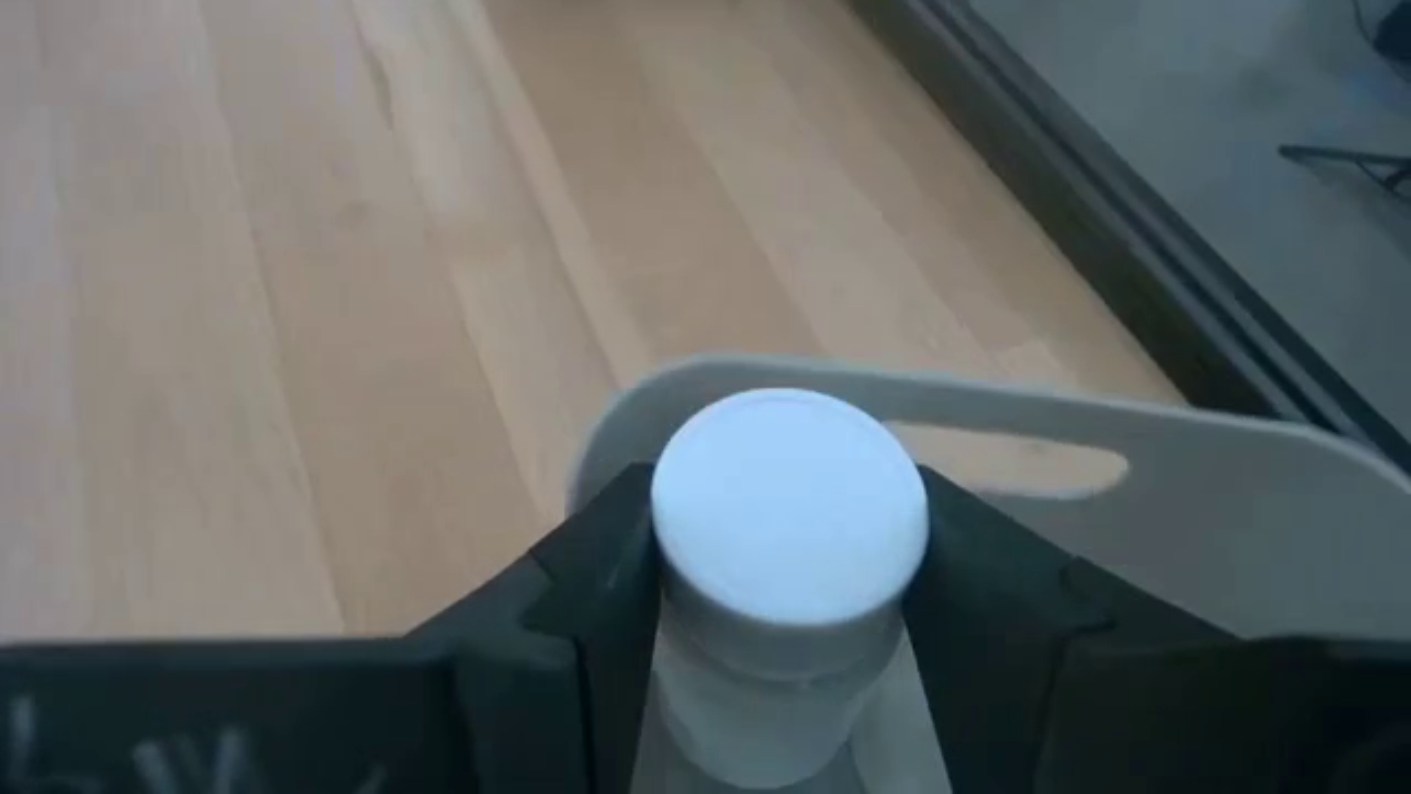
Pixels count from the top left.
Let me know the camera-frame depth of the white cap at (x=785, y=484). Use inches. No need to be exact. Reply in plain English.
Looking through the camera, the white cap at (x=785, y=484) is about 4 in away.

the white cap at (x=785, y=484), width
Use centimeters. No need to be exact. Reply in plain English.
To grasp the white cap at (x=785, y=484), the gripper must open about 3 cm.

